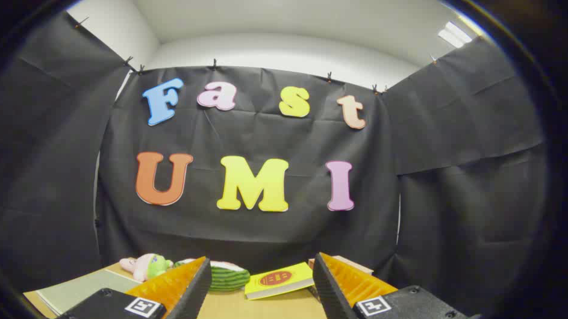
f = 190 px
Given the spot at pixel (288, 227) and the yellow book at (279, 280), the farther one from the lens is the spot at pixel (288, 227).
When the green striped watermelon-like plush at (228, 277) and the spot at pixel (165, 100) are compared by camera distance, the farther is the spot at pixel (165, 100).
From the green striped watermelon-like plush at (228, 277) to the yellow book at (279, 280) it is 19.3 cm.
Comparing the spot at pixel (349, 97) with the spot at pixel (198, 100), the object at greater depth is the spot at pixel (349, 97).
